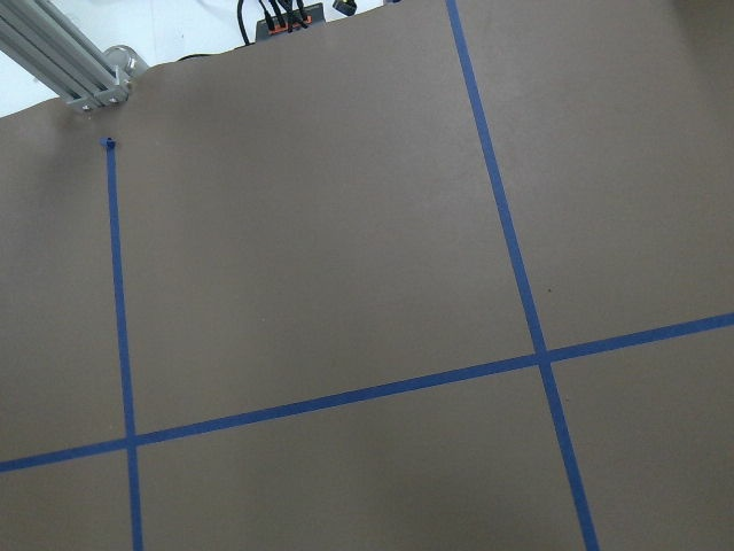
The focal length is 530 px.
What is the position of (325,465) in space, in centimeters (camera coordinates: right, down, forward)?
(-3.9, 17.1, 47.4)

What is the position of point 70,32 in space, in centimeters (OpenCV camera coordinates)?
(-28.7, -23.2, 50.9)

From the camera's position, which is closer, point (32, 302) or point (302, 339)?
point (302, 339)

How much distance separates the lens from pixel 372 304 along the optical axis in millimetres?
501

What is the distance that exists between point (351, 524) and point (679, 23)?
0.562 metres

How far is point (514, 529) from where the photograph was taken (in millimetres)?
436

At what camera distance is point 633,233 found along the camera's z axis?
47.5cm

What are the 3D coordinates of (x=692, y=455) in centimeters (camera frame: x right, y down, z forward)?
(26.1, 14.6, 42.6)

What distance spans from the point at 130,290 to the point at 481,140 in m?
0.387

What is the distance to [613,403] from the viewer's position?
445mm

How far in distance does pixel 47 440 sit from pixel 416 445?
366 millimetres

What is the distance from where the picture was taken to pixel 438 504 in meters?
0.450

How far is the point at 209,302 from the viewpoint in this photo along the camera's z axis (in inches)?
20.85

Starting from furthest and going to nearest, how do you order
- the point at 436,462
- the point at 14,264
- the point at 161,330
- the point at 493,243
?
the point at 14,264 → the point at 161,330 → the point at 493,243 → the point at 436,462

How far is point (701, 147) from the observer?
1.583ft

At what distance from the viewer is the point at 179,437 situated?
50.2 cm

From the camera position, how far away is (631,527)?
1.383 ft

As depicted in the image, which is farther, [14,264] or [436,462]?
[14,264]

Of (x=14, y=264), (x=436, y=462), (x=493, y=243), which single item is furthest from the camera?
(x=14, y=264)

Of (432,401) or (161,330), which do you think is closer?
(432,401)

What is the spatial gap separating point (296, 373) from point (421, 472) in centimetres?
14.3

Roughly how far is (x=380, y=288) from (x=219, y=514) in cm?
25.2

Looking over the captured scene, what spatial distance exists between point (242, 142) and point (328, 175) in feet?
0.344
